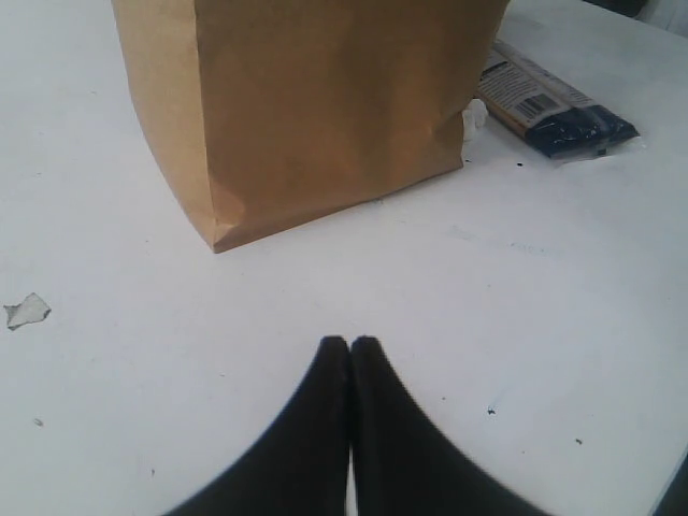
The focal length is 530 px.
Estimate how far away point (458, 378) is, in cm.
27.7
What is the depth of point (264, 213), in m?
0.319
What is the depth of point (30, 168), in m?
0.384
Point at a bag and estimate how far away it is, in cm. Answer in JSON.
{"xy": [312, 108], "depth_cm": 28.1}
